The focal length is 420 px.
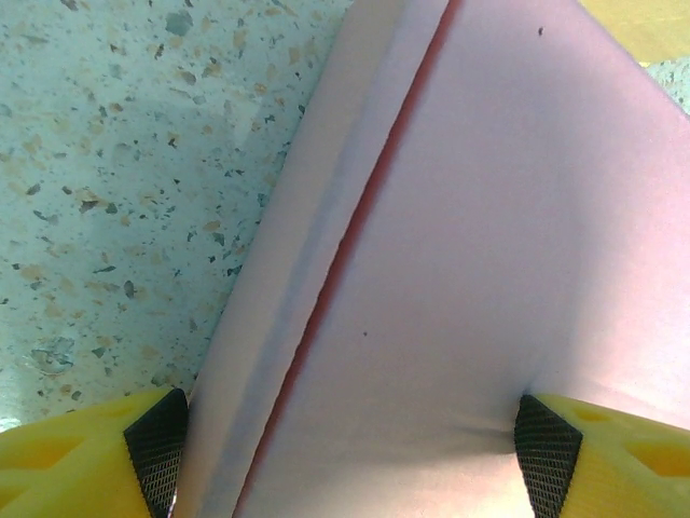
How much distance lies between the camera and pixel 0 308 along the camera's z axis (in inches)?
3.15

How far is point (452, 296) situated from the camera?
0.077 metres

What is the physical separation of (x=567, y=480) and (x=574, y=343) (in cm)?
2.9

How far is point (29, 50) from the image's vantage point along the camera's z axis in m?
0.073

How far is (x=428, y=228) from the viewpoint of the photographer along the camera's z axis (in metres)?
0.072

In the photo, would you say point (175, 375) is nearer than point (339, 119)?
No

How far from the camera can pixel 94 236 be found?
83 millimetres

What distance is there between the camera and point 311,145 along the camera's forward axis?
78 mm

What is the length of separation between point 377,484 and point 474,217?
0.055 meters

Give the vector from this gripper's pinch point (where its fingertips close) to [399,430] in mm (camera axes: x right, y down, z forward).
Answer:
(9, -1, -12)

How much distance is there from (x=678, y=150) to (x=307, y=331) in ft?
0.284

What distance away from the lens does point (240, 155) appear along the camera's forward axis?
0.091m

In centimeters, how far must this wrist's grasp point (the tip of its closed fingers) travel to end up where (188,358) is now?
3.9

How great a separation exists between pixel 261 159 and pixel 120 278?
1.54 inches

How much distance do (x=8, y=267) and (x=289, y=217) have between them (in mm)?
55

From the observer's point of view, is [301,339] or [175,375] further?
[175,375]

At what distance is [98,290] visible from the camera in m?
0.086

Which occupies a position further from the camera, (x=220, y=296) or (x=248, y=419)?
(x=220, y=296)

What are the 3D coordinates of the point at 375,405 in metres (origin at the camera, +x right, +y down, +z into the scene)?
(0.006, 0.027, 0.077)

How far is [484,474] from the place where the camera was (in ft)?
0.302

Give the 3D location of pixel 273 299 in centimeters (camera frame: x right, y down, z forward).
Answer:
(-1.2, 0.7, 7.0)

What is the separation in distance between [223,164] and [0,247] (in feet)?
0.145

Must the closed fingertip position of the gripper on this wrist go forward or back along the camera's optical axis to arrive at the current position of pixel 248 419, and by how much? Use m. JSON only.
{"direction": "back", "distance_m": 0.024}

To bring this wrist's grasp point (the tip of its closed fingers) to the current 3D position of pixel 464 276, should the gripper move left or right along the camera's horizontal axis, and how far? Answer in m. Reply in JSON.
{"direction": "right", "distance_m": 0.020}

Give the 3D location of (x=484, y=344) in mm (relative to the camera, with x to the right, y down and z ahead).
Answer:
(27, 17, 82)
